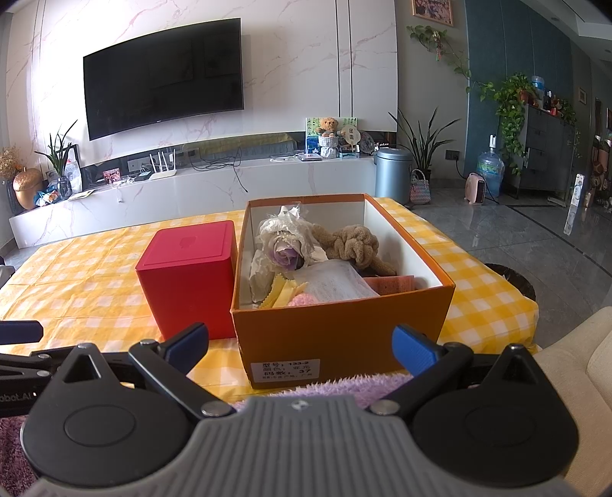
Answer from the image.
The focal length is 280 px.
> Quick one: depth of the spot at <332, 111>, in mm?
1854 millimetres
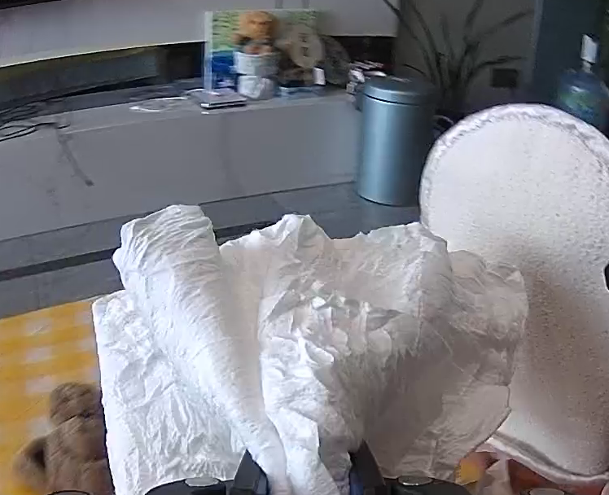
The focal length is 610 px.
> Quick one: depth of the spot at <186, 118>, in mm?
1733 millimetres
